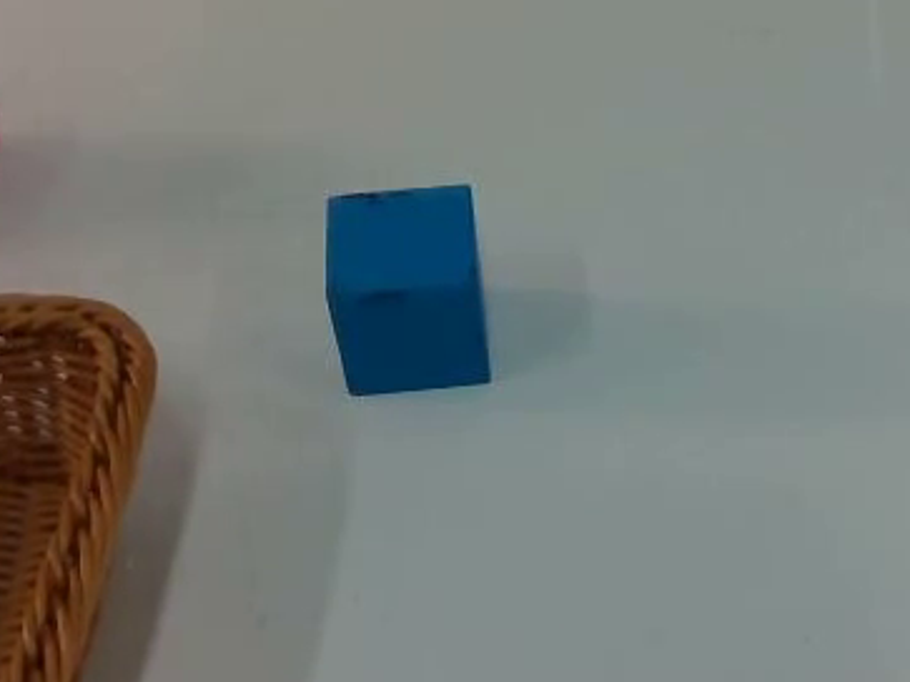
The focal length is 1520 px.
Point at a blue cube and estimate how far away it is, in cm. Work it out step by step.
Location: (407, 289)
Endpoints: (395, 191), (415, 393)
Apparent span = √((415 − 395)² + (393 − 191)²) = 203 px
Real span ≈ 6.9 cm
Distance from the camera = focal length × real span / apparent span = 1520 × 6.9 / 203 = 51.7 cm
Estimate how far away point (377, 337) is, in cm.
50.8
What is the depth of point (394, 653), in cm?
46.1
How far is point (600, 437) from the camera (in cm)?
51.4
